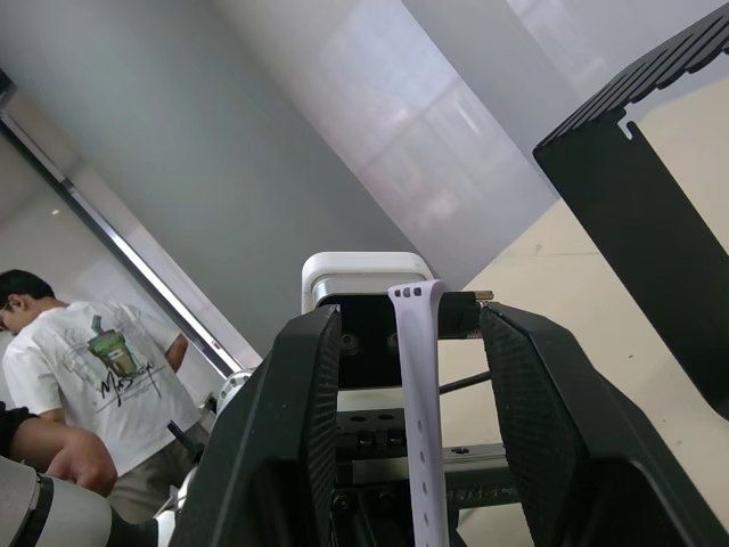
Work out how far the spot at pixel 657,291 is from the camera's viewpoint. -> 202 mm
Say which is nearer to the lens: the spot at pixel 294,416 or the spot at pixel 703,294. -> the spot at pixel 294,416
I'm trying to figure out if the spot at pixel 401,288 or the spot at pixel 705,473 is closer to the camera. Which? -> the spot at pixel 401,288
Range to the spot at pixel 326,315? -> 88 mm
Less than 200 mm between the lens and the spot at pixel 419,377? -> yes
